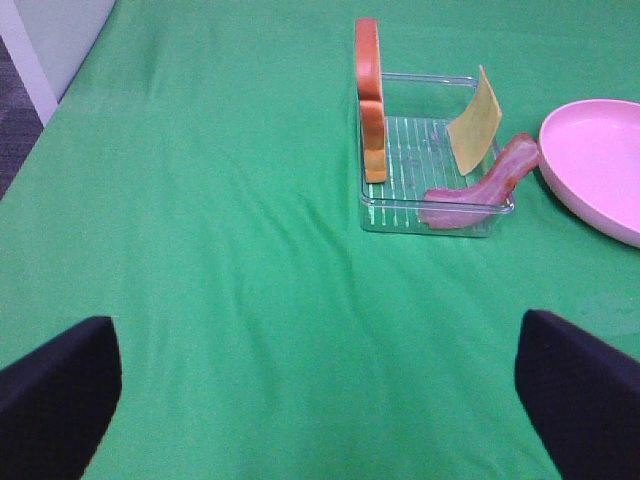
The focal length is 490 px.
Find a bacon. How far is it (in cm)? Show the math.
Pixel: (521, 155)
Endpoints: (426, 223), (539, 151)
Size in the image = √((539 - 426)² + (223 - 151)²) = 134 px
Actual size ≈ 11.3 cm
Depth = focal length · actual size / size in the image = 490 · 11.3 / 134 = 41.3 cm
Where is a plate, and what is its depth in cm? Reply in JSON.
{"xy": [590, 137], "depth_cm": 56.0}
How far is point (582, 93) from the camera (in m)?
0.623
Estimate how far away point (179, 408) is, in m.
0.351
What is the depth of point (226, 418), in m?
0.348
